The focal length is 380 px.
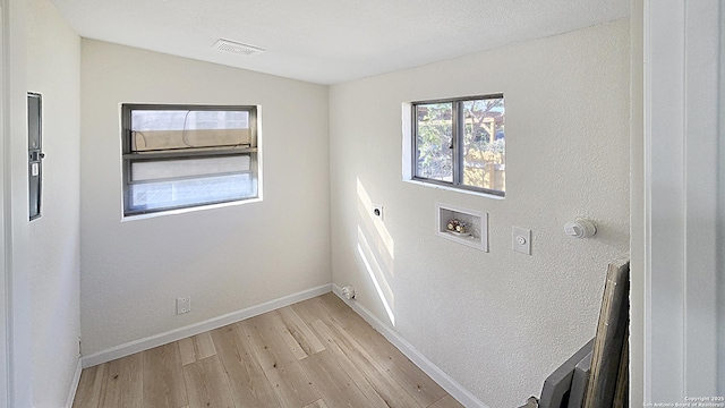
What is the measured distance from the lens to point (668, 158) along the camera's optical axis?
1.29 ft

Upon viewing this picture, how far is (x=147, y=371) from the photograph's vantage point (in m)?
2.69

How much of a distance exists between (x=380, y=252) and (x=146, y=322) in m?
1.88

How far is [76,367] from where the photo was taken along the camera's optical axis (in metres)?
2.54

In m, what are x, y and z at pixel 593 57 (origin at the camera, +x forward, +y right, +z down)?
(1.54, 0.93, -0.59)

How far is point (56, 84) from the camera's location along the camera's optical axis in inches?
77.1

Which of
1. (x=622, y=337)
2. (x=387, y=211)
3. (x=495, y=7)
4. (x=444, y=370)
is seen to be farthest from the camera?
(x=387, y=211)

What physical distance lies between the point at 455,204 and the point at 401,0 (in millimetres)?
1196

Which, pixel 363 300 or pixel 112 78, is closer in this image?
pixel 112 78

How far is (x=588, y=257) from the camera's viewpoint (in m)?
1.63

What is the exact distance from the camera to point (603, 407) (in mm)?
1054

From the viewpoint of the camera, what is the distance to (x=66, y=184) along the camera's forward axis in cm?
219

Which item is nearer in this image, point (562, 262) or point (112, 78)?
point (562, 262)

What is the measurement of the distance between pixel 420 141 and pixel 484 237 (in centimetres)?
90

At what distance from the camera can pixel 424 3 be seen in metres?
1.51

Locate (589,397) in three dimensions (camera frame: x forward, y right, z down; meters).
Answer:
(1.06, 0.63, 0.53)

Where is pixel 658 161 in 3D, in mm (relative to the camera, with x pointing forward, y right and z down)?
(404, 312, -45)

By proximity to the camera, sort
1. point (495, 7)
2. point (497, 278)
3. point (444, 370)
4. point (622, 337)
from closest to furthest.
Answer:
point (622, 337) < point (495, 7) < point (497, 278) < point (444, 370)

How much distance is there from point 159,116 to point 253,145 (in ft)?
2.53

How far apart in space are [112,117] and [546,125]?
2755 mm

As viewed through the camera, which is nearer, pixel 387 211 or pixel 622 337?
pixel 622 337

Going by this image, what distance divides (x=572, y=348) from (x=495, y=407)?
0.67 metres

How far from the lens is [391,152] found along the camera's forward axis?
284 cm
